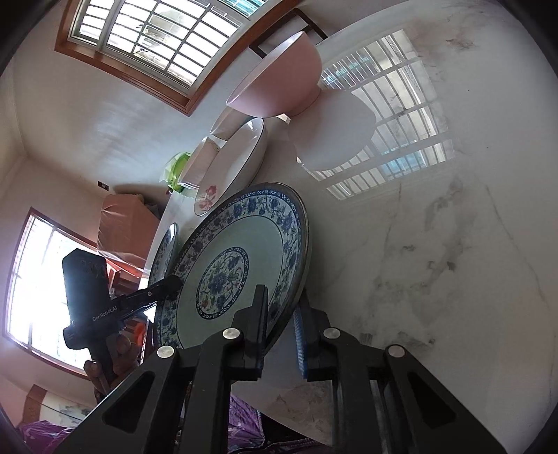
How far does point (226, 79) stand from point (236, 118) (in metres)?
1.020

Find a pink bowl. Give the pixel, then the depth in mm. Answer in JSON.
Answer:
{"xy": [279, 80], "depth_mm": 191}

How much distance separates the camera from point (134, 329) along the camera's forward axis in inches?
86.29

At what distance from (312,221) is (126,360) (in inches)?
10.52

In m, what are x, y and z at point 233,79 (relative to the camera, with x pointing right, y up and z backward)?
(-0.265, 0.928, -0.995)

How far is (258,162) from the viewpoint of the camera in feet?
0.802

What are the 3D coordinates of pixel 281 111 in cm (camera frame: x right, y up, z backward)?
(0.5, 16.2, -24.3)

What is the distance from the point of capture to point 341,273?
124 mm

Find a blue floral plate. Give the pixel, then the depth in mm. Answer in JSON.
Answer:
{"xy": [240, 244], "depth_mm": 193}

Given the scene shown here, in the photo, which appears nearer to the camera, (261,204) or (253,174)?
(261,204)

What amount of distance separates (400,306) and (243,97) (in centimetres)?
25.5

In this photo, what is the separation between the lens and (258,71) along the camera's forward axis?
10.67 inches

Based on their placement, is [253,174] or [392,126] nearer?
[392,126]

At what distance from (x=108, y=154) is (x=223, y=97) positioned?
4.889ft

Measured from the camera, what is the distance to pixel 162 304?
20.8cm

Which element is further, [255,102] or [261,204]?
[255,102]

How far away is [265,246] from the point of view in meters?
0.167

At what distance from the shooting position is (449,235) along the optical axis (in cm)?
8.2

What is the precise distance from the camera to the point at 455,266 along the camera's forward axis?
0.075 m
